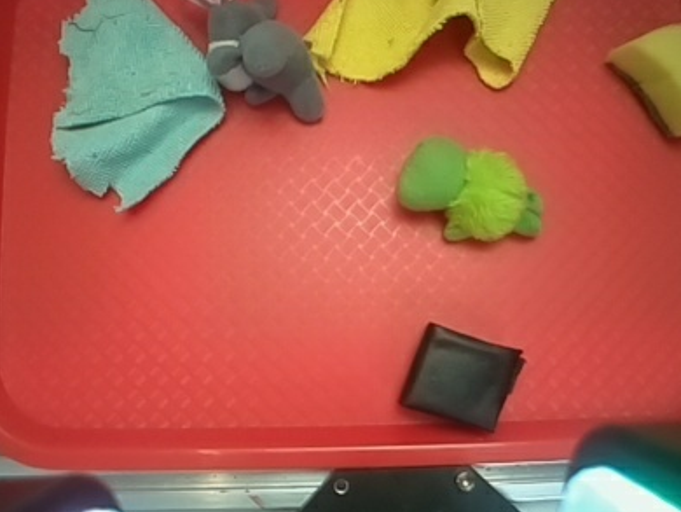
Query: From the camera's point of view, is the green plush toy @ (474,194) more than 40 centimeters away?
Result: nope
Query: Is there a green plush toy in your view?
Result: Yes, there is.
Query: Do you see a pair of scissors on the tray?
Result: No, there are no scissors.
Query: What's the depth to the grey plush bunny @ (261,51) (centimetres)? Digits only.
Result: 27.4
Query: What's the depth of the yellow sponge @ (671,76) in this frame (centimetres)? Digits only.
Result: 28.1
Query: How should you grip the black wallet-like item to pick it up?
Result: Close your fingers across two opposite edges.
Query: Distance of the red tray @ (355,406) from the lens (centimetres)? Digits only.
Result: 28.2
